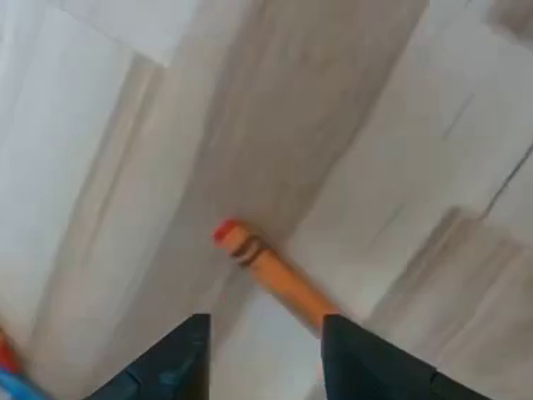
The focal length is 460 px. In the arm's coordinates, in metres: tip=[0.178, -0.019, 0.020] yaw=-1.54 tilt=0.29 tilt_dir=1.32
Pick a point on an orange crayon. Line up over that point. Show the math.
Orange crayon: at (272, 273)
Where the gripper would land: (294, 289)
Offset right in the image ≈ -0.007 m
Offset up in the image ≈ 0.005 m
Image right, in the arm's axes = (cos(yaw), sin(yaw)) = (cos(-1.54), sin(-1.54)) = (0.031, -1.000)
Image up, in the arm's axes = (-sin(yaw), cos(yaw)) = (1.000, 0.031)
Move = offset right × image right + offset up × image up = -0.007 × (0.031, -1.000) + 0.005 × (1.000, 0.031) = (0.005, 0.007) m
New position = tip + move = (0.178, -0.019) + (0.005, 0.007) = (0.183, -0.012) m
Length of the move = √(0.005² + 0.007²) = 0.009 m
Lined up to begin with (within 0.02 m)? 0.009 < 0.02, so yes
